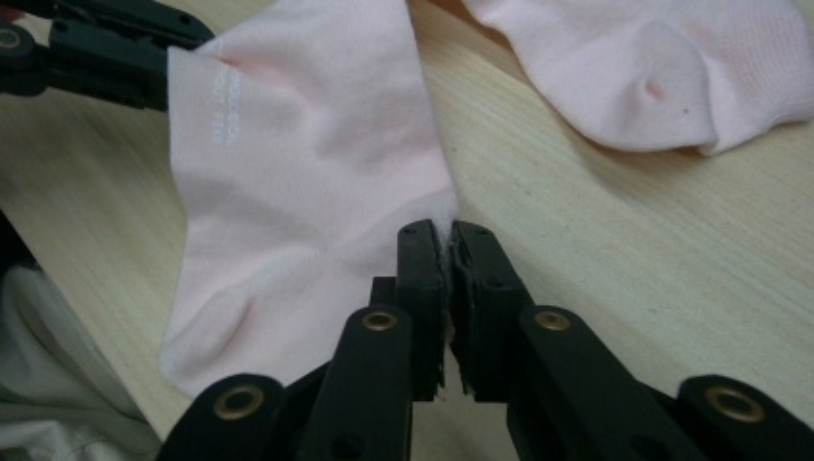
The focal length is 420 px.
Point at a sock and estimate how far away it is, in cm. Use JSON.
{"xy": [310, 168], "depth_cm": 10.9}
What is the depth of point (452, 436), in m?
0.11
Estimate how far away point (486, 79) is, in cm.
14.3
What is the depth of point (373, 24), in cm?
10.0
